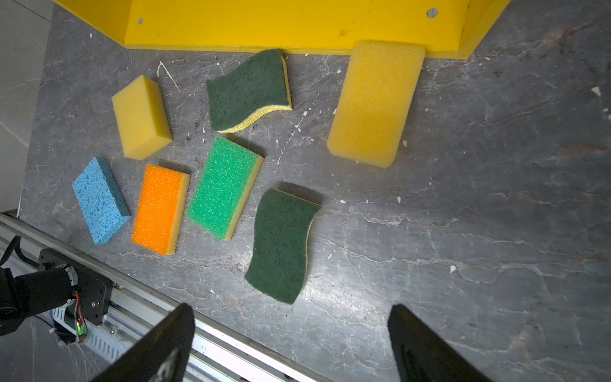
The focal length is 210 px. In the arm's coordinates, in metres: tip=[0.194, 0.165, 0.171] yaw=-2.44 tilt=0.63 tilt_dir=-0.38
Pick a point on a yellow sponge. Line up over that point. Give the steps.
Yellow sponge: pixel (385, 67)
Spot straight below the gripper: (336, 248)
Gap right in the picture: about 0.058 m
Gap up in the picture: about 0.177 m
Picture right, in the arm's axes = (cos(yaw), sin(yaw)) = (cos(-2.44), sin(-2.44)) = (-0.764, -0.645)
Picture up, in the arm's axes = (-sin(yaw), cos(yaw)) = (0.645, -0.764)
Move = gap right * picture right + gap up * picture up = 0.058 * (-0.764, -0.645) + 0.177 * (0.645, -0.764) = (0.070, -0.173) m
New position = tip + move = (0.194, 0.165) + (0.070, -0.173) = (0.264, -0.008) m
Distance to move = sqrt(0.070^2 + (-0.173)^2) = 0.187 m
Lined up before the move (within 0.02 m)? 0.187 >= 0.02, so no
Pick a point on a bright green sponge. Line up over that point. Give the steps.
Bright green sponge: pixel (232, 166)
Spot straight below the gripper: (336, 248)
Gap right in the picture: about -0.126 m
Gap up in the picture: about 0.094 m
Picture right, in the arm's axes = (cos(yaw), sin(yaw)) = (cos(-2.44), sin(-2.44)) = (-0.764, -0.645)
Picture up, in the arm's axes = (-sin(yaw), cos(yaw)) = (0.645, -0.764)
Move = gap right * picture right + gap up * picture up = -0.126 * (-0.764, -0.645) + 0.094 * (0.645, -0.764) = (0.157, 0.009) m
New position = tip + move = (0.194, 0.165) + (0.157, 0.009) = (0.351, 0.174) m
Distance to move = sqrt(0.157^2 + 0.009^2) = 0.157 m
Lined up before the move (within 0.02 m)? 0.157 >= 0.02, so no
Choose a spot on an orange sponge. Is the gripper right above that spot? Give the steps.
Orange sponge: pixel (164, 183)
Spot straight below the gripper: (336, 248)
Gap right in the picture: about -0.241 m
Gap up in the picture: about 0.078 m
Picture right, in the arm's axes = (cos(yaw), sin(yaw)) = (cos(-2.44), sin(-2.44)) = (-0.764, -0.645)
Picture up, in the arm's axes = (-sin(yaw), cos(yaw)) = (0.645, -0.764)
Move = gap right * picture right + gap up * picture up = -0.241 * (-0.764, -0.645) + 0.078 * (0.645, -0.764) = (0.234, 0.096) m
New position = tip + move = (0.194, 0.165) + (0.234, 0.096) = (0.428, 0.261) m
Distance to move = sqrt(0.234^2 + 0.096^2) = 0.253 m
Lined up (within 0.02 m)? 0.253 >= 0.02, so no
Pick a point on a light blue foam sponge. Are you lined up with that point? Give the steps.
Light blue foam sponge: pixel (94, 186)
Spot straight below the gripper: (336, 248)
Gap right in the picture: about -0.407 m
Gap up in the picture: about 0.082 m
Picture right, in the arm's axes = (cos(yaw), sin(yaw)) = (cos(-2.44), sin(-2.44)) = (-0.764, -0.645)
Picture up, in the arm's axes = (-sin(yaw), cos(yaw)) = (0.645, -0.764)
Move = gap right * picture right + gap up * picture up = -0.407 * (-0.764, -0.645) + 0.082 * (0.645, -0.764) = (0.364, 0.200) m
New position = tip + move = (0.194, 0.165) + (0.364, 0.200) = (0.558, 0.365) m
Distance to move = sqrt(0.364^2 + 0.200^2) = 0.415 m
Lined up (within 0.02 m)? 0.415 >= 0.02, so no
